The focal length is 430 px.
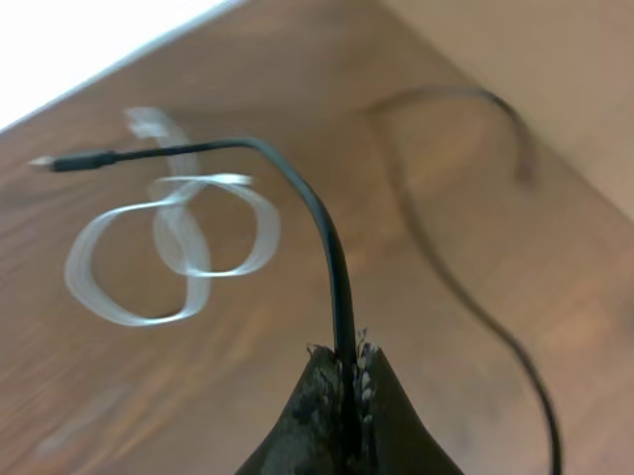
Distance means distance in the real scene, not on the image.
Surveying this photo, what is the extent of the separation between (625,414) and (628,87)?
0.907 ft

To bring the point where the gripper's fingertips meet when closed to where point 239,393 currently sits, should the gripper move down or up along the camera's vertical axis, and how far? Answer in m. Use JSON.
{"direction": "down", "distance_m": 0.099}

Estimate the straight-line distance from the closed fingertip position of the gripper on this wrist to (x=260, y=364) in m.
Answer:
0.296

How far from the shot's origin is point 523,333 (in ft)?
1.232

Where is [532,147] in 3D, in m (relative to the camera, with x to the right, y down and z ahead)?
(0.231, -0.097, 0.443)

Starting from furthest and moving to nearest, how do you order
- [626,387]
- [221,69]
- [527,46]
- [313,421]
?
[221,69] > [527,46] > [626,387] > [313,421]

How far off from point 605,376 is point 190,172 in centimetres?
43.4

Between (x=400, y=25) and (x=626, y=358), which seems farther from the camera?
(x=400, y=25)

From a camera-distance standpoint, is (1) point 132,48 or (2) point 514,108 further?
(1) point 132,48

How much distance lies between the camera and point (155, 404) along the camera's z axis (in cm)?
36.9

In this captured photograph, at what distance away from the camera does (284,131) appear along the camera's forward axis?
46.0cm

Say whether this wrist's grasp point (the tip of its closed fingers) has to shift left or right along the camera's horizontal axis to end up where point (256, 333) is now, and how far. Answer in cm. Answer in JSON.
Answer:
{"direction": "left", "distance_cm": 5.8}

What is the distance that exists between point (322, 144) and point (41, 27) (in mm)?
287

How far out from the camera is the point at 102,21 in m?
0.448

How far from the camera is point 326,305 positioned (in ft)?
1.286

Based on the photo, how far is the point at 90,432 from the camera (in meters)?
0.363

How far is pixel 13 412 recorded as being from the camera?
1.217ft

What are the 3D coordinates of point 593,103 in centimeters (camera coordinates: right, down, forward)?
(25.3, -12.2, 37.4)

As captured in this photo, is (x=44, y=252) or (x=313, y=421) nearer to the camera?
(x=313, y=421)

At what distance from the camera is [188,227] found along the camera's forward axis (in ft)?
1.392

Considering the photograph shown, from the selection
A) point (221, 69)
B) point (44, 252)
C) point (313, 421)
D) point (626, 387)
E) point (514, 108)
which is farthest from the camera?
point (221, 69)

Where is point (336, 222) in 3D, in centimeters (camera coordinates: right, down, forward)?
(2.0, -1.5, 42.0)

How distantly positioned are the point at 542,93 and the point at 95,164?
46.0 cm

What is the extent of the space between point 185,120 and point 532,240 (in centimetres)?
38.0

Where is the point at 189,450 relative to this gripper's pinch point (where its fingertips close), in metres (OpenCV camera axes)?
(-0.108, 0.140, 0.260)

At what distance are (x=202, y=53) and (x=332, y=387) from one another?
19.81 inches

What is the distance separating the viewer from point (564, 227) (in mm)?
409
